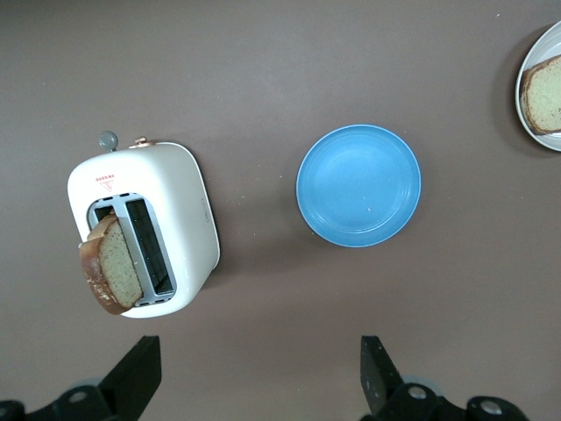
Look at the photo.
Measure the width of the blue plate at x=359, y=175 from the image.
7.7 inches.
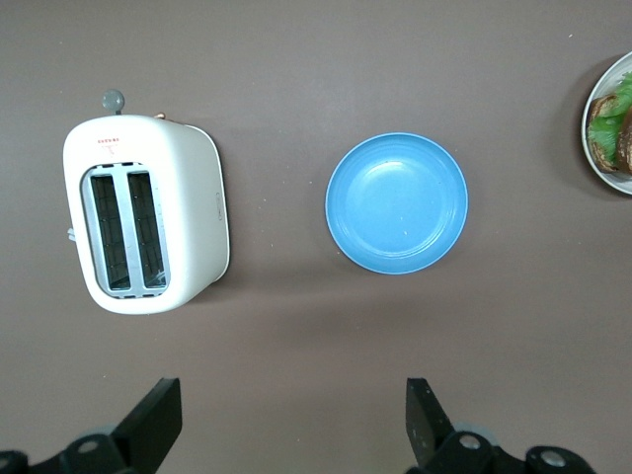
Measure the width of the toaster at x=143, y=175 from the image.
7.5 inches.
